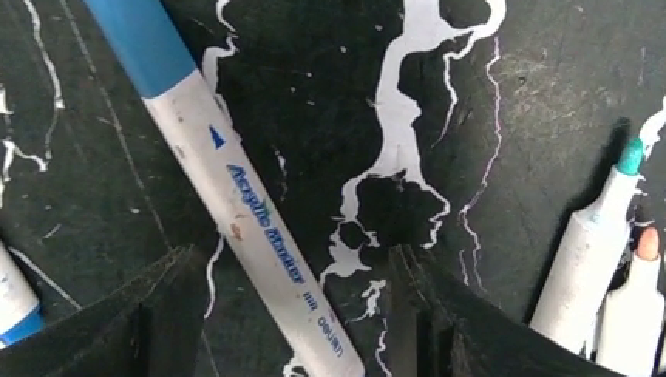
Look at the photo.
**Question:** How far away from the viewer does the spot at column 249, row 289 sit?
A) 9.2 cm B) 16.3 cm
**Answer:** B

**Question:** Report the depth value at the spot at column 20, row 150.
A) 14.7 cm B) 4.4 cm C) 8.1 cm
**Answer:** A

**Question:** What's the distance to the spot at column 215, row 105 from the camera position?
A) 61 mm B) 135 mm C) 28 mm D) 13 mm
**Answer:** B

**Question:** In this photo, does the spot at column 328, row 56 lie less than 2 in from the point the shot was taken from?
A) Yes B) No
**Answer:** B

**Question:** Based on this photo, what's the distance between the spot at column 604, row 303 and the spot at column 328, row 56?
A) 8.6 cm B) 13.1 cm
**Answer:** A

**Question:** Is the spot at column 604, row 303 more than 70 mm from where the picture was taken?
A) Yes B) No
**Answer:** A

